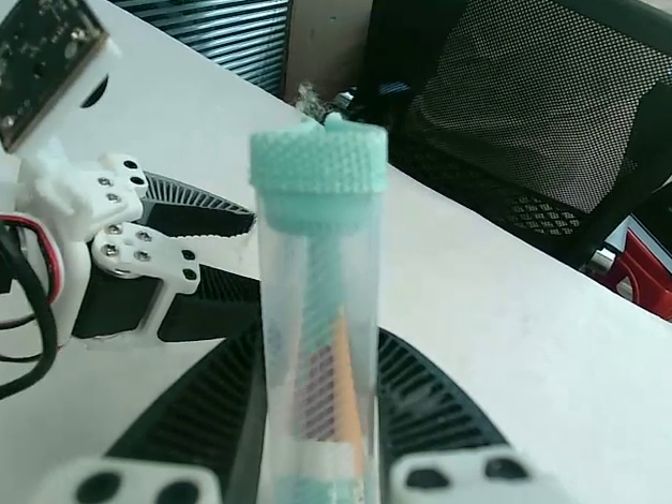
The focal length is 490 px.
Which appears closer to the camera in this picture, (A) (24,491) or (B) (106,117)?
(A) (24,491)

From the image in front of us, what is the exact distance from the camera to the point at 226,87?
1.888 feet

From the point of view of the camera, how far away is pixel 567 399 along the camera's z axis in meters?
0.369

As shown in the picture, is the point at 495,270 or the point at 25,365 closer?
the point at 25,365

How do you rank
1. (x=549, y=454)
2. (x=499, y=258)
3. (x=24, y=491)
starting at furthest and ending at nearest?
(x=499, y=258) > (x=549, y=454) > (x=24, y=491)

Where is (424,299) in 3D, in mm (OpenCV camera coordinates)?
(74, 40, 406)

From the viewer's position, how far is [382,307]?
0.390m

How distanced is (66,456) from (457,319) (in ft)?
0.934

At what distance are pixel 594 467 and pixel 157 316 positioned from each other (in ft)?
1.021

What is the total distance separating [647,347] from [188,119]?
0.489 m

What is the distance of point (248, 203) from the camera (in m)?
0.440

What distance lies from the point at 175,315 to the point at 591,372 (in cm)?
34.5

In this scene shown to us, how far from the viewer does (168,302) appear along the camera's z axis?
175 mm

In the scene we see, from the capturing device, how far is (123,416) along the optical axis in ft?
0.922

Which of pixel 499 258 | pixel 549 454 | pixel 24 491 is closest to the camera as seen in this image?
pixel 24 491

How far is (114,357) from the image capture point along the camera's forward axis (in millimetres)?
305

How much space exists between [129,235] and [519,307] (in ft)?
1.151

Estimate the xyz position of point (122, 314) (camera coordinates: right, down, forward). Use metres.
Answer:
(-0.075, 0.022, 0.170)

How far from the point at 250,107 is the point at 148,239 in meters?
0.415

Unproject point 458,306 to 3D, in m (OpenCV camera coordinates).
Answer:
(0.102, 0.045, 0.410)

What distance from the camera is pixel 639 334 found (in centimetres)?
43.9

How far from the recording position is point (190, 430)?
0.086 m

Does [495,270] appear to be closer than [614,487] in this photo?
No
